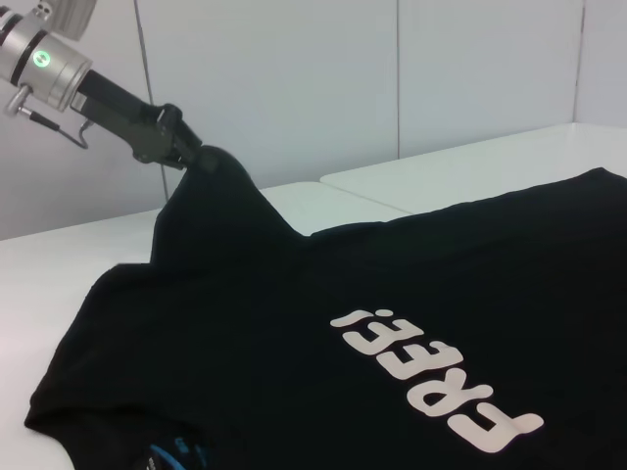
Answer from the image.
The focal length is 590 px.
1. Who's farther from the camera here, the surface at 404,258 or the surface at 117,76?
surface at 117,76
2. Could you estimate how far the surface at 489,295 is from the camera? Give it in centimetres. Just the number.
48.7
3. Camera distance of the surface at 391,166? Give it in centimetres. Just the number.
93.3
4. Distance from camera: which is greater, the surface at 189,46 or the surface at 598,55?
surface at 598,55
